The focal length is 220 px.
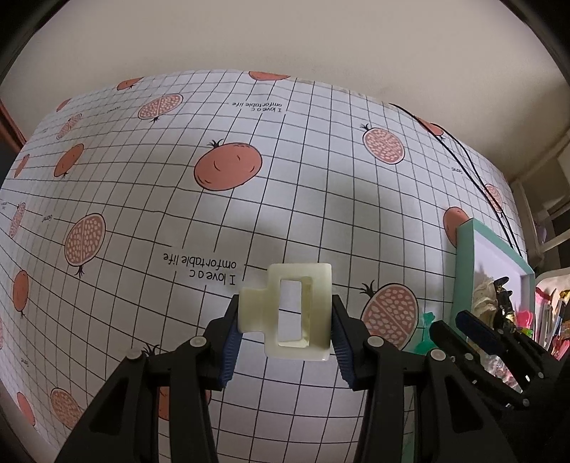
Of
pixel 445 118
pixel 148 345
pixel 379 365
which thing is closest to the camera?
pixel 379 365

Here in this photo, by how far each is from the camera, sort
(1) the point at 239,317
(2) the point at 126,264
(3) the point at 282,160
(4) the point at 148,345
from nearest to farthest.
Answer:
(1) the point at 239,317 < (4) the point at 148,345 < (2) the point at 126,264 < (3) the point at 282,160

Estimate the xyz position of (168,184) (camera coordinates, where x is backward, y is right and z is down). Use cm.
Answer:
(-19.9, -11.9, -5.0)

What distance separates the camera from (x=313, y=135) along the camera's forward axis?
243 millimetres

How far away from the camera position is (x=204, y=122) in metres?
0.238

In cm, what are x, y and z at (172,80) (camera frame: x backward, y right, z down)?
(-28.0, -19.5, -27.1)

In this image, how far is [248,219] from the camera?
193 millimetres

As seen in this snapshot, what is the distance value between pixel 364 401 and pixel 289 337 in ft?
0.308

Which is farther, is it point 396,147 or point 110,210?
point 396,147

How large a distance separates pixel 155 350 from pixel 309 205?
190 millimetres

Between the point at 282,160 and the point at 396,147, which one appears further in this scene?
the point at 396,147

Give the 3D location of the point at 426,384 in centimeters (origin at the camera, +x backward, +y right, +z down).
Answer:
(-5.2, 5.1, 5.4)

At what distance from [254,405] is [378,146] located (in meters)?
0.311

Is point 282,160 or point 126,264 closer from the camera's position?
point 126,264

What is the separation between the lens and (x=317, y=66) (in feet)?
0.984

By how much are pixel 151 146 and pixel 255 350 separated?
25.1cm

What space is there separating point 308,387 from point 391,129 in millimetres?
336

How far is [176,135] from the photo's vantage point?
227 mm

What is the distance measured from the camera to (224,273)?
0.172 metres

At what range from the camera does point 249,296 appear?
4.02 inches

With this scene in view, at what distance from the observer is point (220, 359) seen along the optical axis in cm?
6.9

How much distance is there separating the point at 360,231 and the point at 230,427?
0.213 meters

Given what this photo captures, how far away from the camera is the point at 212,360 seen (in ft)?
0.228
